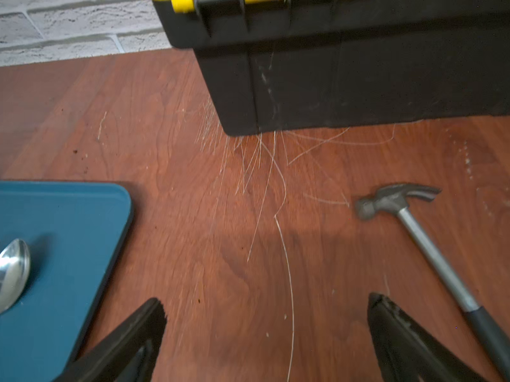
To line up with the blue tray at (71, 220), the gripper must shift left.
Looking down the gripper's axis, the fingertips are behind the blue tray by 10.5 cm.
